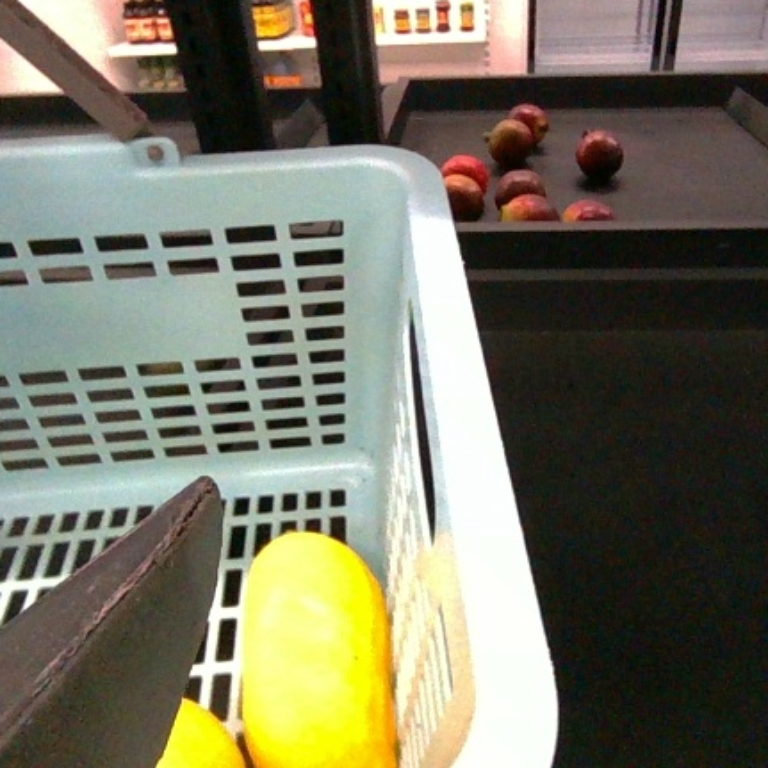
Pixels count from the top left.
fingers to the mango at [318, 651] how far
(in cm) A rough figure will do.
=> 19
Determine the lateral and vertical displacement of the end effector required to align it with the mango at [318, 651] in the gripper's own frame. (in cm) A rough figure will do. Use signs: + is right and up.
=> (-6, -16)
